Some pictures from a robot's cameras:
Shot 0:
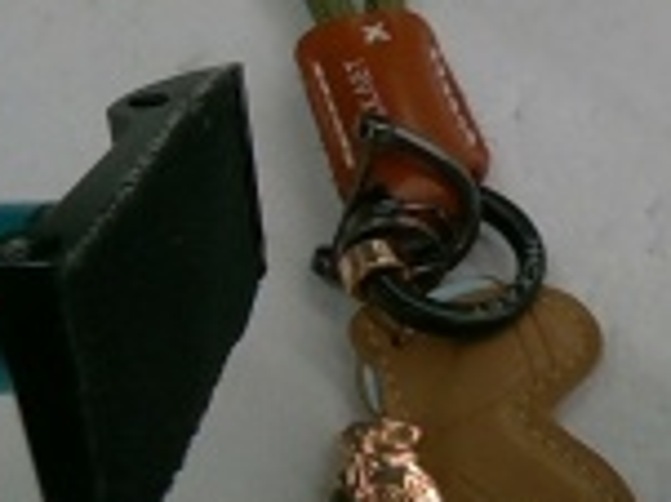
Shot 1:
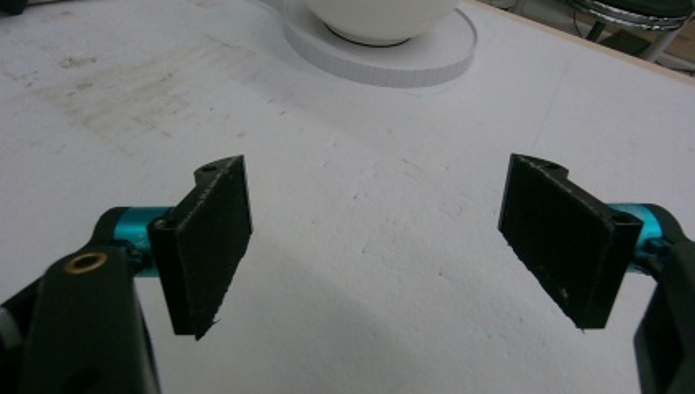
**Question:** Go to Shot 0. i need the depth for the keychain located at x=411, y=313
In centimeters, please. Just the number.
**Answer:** 13.3

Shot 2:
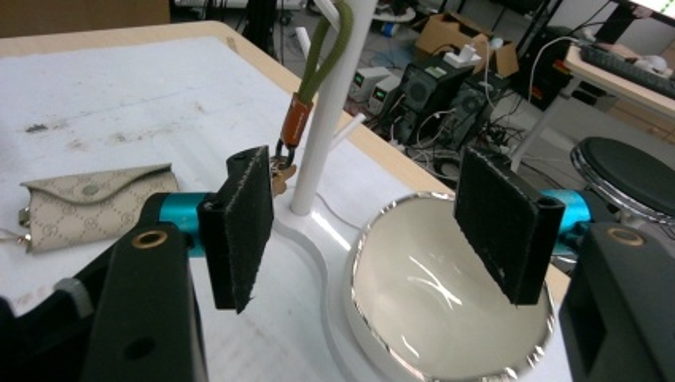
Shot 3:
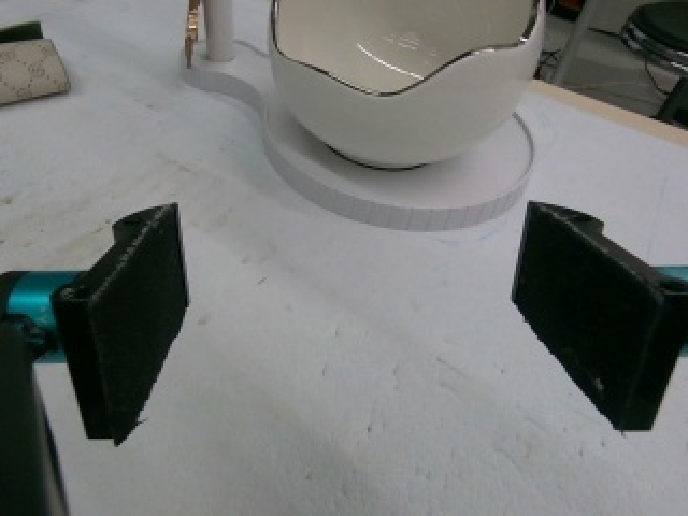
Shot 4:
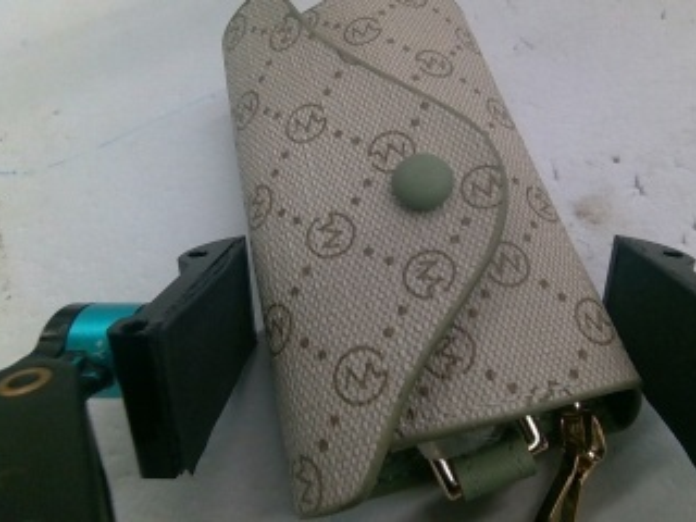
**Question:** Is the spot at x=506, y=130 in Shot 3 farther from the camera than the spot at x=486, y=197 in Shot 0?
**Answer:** Yes.

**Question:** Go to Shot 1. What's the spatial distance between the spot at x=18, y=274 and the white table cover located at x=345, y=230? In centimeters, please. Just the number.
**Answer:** 13.7

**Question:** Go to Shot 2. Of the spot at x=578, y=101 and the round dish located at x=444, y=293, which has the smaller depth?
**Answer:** round dish located at x=444, y=293

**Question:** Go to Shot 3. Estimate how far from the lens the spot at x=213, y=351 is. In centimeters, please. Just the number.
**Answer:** 18.2

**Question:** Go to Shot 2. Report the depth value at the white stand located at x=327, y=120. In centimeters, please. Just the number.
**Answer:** 25.8

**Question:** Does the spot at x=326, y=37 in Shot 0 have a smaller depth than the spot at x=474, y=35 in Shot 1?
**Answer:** Yes.

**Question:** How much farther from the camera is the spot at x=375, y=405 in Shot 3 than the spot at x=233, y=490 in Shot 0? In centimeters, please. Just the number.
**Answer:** 4.4

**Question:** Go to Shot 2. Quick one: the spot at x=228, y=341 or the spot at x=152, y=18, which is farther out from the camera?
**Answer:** spot at x=152, y=18

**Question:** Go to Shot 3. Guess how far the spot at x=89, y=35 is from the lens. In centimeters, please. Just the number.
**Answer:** 36.3

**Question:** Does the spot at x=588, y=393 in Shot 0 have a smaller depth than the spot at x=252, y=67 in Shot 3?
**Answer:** Yes.

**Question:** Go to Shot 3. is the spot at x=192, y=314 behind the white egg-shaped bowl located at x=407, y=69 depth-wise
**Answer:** No.

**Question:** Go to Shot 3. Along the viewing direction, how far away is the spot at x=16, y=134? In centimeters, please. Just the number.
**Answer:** 26.1

